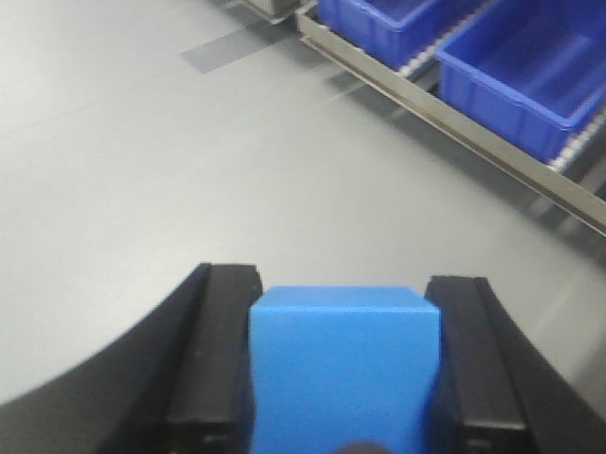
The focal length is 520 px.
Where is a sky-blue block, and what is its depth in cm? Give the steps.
Pixel: (346, 357)
Opposite edges: (252, 380), (435, 380)
Span in the image = 435 - 252 = 183 px
Actual span ≈ 3.6 cm
Distance from the camera = focal length · actual span / span in the image = 520 · 3.6 / 183 = 10.2 cm
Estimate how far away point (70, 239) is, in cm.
138.4
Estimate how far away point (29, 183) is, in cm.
149.9
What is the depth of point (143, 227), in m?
1.39
